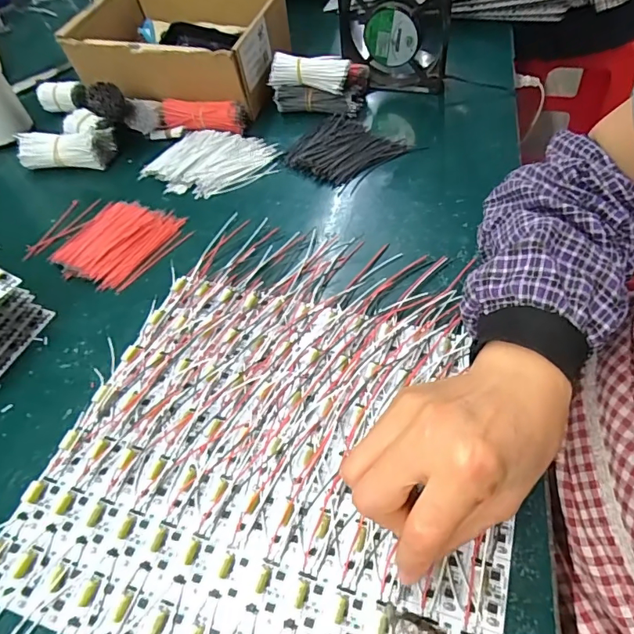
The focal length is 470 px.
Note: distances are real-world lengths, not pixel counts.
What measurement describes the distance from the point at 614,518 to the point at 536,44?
1012mm

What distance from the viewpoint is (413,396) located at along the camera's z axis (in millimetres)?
240

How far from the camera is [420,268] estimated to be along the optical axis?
385 mm

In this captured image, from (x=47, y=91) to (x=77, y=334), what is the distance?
379 millimetres

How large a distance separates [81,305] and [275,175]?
0.729 ft

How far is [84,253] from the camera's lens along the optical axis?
437 mm

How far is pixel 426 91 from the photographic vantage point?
0.539m

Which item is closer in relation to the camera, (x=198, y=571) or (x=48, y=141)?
(x=198, y=571)

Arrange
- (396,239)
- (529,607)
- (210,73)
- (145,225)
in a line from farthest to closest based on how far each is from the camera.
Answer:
(210,73), (145,225), (396,239), (529,607)

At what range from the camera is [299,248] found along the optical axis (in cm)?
42.0

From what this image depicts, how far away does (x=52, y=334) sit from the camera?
1.308ft

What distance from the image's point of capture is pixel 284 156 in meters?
0.499

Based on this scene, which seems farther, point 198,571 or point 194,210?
point 194,210

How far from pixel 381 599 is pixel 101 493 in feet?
0.600

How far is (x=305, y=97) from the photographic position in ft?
1.744

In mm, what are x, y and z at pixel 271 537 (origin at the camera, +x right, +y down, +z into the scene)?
(-25, 127, 280)

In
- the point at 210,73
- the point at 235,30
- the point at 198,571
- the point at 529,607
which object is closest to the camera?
the point at 529,607

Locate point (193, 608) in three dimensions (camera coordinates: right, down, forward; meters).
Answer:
(-0.065, 0.156, 0.265)

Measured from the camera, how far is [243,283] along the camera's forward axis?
398 mm

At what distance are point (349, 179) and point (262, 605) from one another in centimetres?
36.4

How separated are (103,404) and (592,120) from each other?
157.6cm

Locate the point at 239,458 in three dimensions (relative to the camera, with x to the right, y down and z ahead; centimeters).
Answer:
(-4.9, 8.9, 30.8)

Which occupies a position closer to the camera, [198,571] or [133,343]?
[198,571]
